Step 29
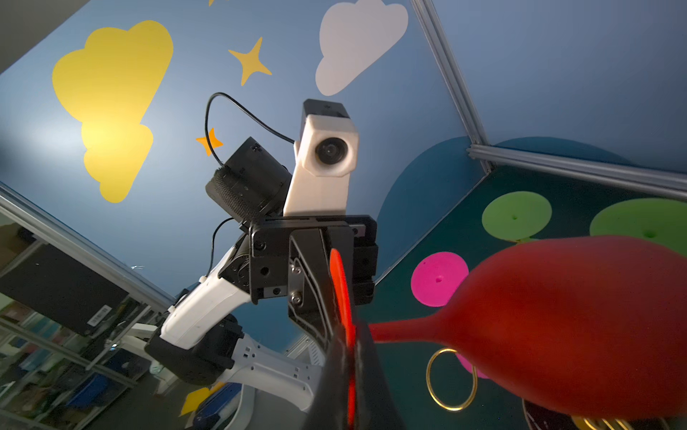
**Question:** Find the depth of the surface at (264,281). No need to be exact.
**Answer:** approx. 18 cm

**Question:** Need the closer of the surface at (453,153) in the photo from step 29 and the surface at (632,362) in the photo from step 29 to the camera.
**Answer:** the surface at (632,362) in the photo from step 29

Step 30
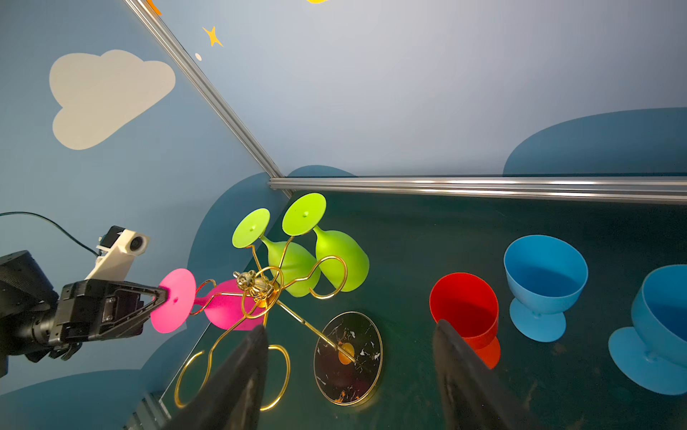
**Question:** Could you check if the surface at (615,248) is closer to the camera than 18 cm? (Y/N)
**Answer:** N

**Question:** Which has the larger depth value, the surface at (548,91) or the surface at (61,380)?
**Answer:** the surface at (61,380)

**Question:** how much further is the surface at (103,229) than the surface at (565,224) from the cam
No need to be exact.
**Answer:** approx. 13 cm

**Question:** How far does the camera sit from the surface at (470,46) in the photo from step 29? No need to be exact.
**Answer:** approx. 62 cm

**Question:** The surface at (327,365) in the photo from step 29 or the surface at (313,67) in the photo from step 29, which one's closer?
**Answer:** the surface at (327,365) in the photo from step 29

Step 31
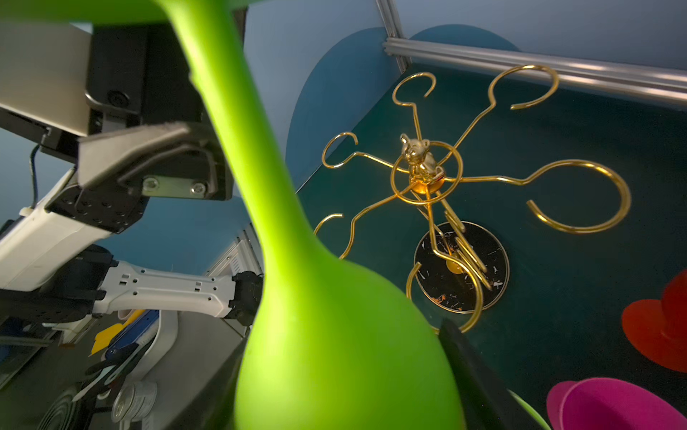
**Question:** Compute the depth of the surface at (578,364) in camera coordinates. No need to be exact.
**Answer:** approx. 32 cm

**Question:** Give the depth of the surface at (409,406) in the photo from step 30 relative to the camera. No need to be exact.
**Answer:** approx. 41 cm

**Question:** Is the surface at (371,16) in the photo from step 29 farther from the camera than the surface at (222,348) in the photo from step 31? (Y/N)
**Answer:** Y

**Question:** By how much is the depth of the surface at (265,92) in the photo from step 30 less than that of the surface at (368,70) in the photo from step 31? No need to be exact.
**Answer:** 11 cm

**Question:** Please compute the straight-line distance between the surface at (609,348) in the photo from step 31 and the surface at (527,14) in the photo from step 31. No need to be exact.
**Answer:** approx. 55 cm

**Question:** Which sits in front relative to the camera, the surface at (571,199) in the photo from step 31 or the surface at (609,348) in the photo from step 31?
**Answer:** the surface at (609,348) in the photo from step 31

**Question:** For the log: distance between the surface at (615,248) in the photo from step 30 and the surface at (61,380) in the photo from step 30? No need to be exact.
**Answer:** approx. 118 cm

